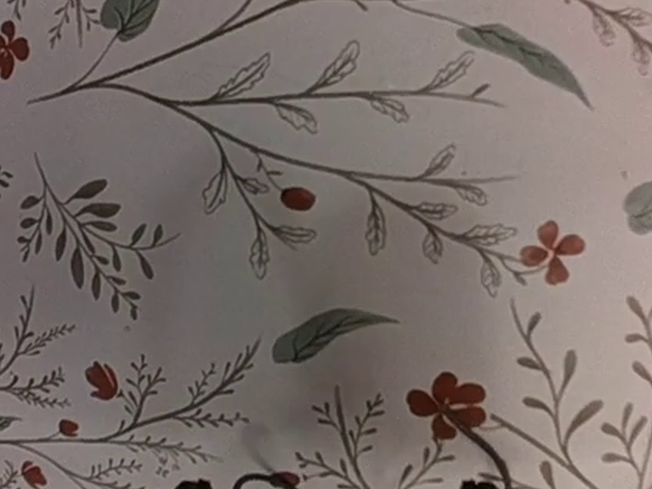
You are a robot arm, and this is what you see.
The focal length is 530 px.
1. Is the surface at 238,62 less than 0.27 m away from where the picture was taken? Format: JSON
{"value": true}
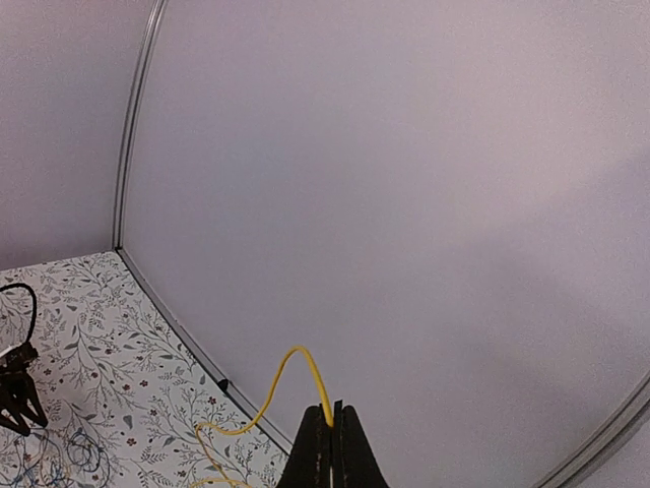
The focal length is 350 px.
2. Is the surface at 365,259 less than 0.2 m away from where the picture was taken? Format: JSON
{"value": false}
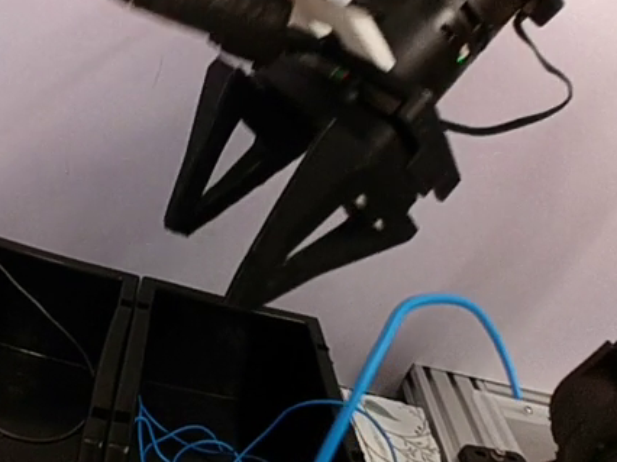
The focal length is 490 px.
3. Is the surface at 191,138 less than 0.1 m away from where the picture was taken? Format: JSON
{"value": false}
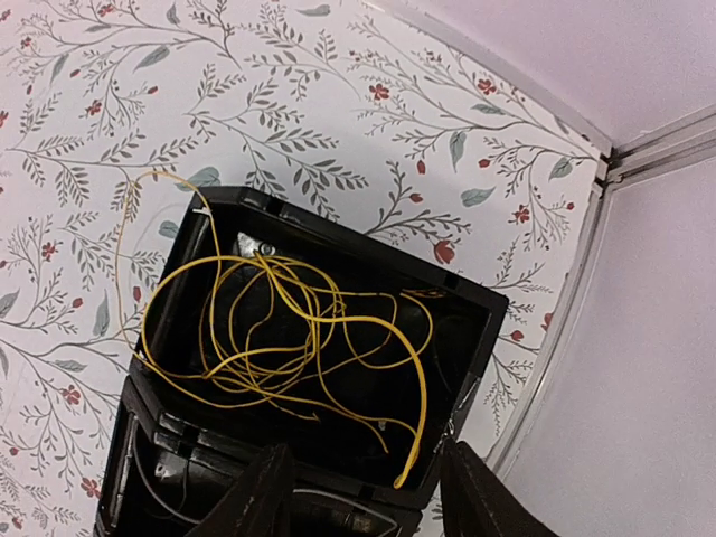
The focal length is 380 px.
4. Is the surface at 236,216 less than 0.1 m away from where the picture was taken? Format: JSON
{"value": false}
